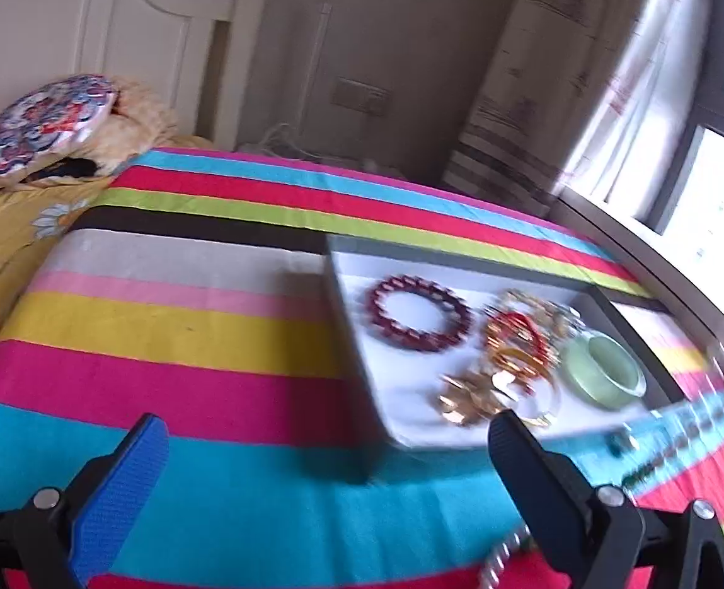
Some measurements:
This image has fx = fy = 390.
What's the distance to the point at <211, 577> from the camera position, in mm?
104
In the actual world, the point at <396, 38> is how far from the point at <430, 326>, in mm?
1068
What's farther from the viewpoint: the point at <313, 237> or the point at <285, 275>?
point at <313, 237>
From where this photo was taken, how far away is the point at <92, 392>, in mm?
148
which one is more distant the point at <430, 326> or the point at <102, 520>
point at <430, 326>
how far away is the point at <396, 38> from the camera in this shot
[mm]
985
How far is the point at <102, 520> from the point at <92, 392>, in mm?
113
